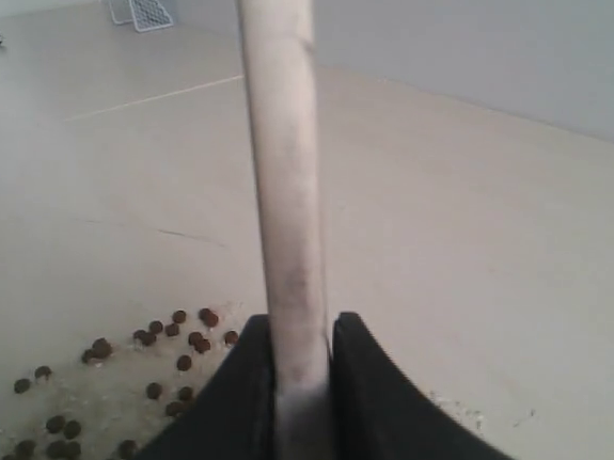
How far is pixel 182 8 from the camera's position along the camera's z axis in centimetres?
110.6

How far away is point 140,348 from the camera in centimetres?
28.7

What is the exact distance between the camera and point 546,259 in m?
0.321

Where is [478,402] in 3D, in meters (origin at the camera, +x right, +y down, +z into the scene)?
(0.076, 0.076, 0.239)

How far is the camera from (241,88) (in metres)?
0.687

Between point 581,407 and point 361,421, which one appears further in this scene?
point 581,407

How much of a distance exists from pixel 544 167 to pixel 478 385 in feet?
0.782

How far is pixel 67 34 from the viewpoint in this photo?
117.2cm

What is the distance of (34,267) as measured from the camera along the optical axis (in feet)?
1.198

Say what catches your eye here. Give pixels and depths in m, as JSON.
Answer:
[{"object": "handle", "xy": [283, 186], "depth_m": 0.083}]

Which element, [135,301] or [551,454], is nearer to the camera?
[551,454]

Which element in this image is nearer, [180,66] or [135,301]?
[135,301]

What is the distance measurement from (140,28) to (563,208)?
1.013 m

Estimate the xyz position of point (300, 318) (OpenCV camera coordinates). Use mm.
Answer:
(-1, 15, 91)

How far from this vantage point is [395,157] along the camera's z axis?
18.12 inches

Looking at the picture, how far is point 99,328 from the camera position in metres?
0.304

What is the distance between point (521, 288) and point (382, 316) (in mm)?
81

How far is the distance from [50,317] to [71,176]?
0.213m
